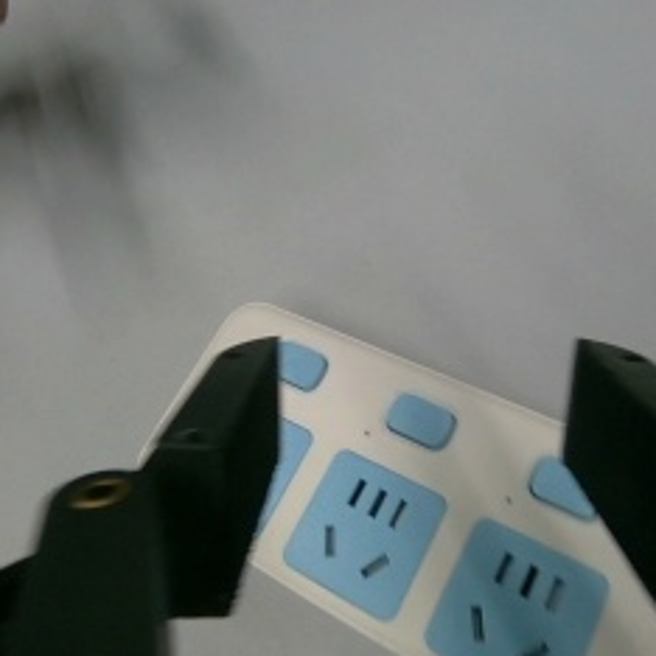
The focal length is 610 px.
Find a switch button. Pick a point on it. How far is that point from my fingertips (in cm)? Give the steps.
Where the fingertips would meet: pixel (411, 371), depth ≈ 11.2 cm
Switch button: pixel (416, 419), depth ≈ 16.9 cm
Ahead = object depth - fingertip depth = 16.9 - 11.2 = 5.7 cm
Right of the fingertips ≈ 0.6 cm
Down from the fingertips ≈ 1.7 cm
Distance = √(ahead² + right² + down²) = √(5.7² + 0.6² + 1.7²) = 6.0 cm
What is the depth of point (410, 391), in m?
0.175
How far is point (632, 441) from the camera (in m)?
0.083
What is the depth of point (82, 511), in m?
0.065
